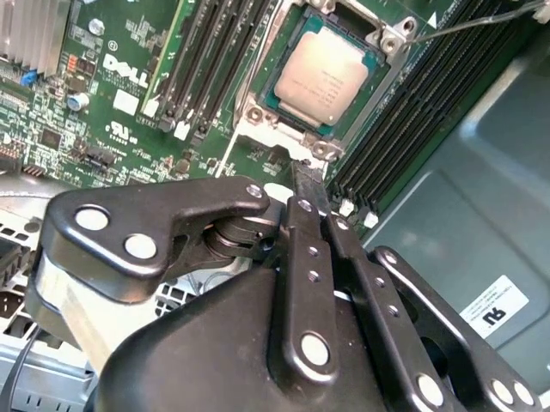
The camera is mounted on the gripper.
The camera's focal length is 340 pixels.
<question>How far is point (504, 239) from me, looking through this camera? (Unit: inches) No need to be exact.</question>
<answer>6in</answer>
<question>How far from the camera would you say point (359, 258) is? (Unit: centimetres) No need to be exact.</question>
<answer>10cm</answer>
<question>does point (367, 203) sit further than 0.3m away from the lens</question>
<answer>no</answer>
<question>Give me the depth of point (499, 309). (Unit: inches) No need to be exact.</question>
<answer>6in</answer>
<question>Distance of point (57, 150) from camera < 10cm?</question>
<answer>no</answer>
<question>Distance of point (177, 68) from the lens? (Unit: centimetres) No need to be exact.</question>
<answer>19cm</answer>
